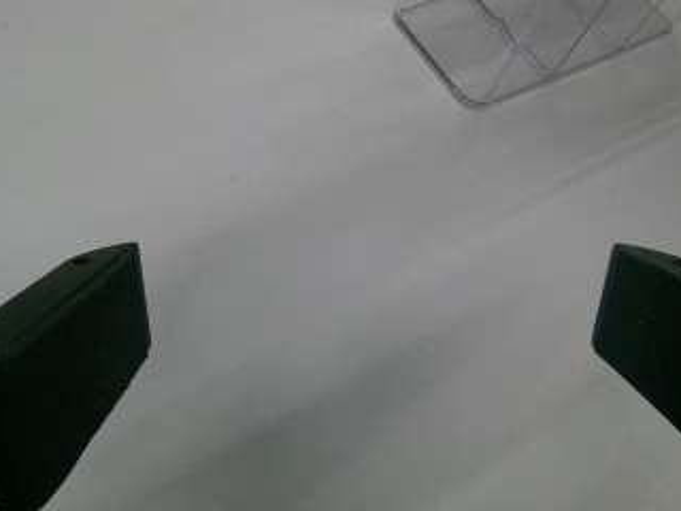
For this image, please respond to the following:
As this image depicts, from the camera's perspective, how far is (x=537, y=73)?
0.189 m

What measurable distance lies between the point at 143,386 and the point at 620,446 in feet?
0.441

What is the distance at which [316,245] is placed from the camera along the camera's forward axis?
14.5 centimetres

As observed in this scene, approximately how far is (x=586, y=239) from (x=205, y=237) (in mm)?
128

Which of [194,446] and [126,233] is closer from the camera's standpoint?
[194,446]

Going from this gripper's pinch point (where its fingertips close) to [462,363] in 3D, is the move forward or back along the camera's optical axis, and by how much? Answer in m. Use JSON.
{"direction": "forward", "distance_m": 0.023}

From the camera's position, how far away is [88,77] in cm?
16.0

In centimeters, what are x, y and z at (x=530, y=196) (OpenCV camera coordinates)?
(6.8, -2.1, 16.4)

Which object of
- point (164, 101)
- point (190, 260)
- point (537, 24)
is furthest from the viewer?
point (537, 24)

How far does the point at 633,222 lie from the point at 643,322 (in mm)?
104

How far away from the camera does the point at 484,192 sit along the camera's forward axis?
16.2cm

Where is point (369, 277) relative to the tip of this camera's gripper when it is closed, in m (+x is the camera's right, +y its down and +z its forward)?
(-0.001, 0.000, 0.030)

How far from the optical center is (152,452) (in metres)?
0.115

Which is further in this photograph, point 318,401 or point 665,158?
point 665,158

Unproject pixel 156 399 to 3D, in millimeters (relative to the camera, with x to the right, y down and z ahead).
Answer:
(-48, 38, 120)

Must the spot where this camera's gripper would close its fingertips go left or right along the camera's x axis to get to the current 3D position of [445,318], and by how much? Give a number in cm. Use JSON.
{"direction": "right", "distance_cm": 2.2}

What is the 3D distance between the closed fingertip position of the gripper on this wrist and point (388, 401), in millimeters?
38

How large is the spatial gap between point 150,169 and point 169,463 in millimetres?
89

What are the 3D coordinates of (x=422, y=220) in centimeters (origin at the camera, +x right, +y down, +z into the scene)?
(2.7, -1.2, 15.4)

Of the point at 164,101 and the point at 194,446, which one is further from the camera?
the point at 164,101

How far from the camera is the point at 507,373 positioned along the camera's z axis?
136mm

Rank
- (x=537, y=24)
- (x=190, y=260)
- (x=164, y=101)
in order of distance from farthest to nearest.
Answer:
(x=537, y=24) > (x=164, y=101) > (x=190, y=260)

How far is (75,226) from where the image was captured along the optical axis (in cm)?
13.7

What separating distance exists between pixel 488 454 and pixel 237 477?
0.067m

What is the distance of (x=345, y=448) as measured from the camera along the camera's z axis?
122 mm

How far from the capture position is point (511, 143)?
0.173 metres

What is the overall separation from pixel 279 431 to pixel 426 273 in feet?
0.211
